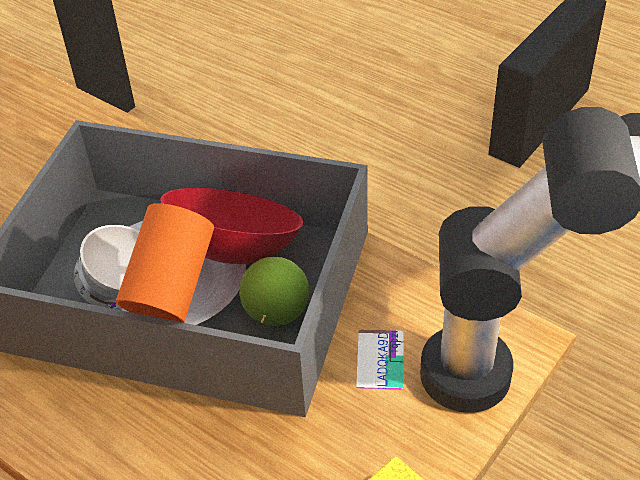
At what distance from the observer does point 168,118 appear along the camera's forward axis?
2.584 metres

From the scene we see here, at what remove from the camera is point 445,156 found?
243.4 centimetres

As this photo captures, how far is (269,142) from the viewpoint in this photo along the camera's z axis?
2499 mm

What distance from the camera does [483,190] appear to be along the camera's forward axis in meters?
2.342

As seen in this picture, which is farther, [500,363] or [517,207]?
[500,363]

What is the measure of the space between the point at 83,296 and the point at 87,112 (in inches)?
16.60

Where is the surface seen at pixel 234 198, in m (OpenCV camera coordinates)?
(-0.113, -0.055, 1.264)

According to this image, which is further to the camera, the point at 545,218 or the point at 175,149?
the point at 175,149

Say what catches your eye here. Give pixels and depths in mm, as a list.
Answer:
- card (380, 359): 1128 mm

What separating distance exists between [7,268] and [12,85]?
1.606 ft

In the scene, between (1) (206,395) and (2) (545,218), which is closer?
(2) (545,218)

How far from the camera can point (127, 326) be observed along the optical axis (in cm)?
104.3

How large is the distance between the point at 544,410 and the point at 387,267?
81.5cm

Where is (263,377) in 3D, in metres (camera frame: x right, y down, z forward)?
(-0.062, 0.150, 1.042)

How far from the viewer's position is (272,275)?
111.3cm

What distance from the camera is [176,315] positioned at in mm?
997

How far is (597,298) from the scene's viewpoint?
2.091 meters

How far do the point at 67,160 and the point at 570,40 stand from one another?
1449 millimetres
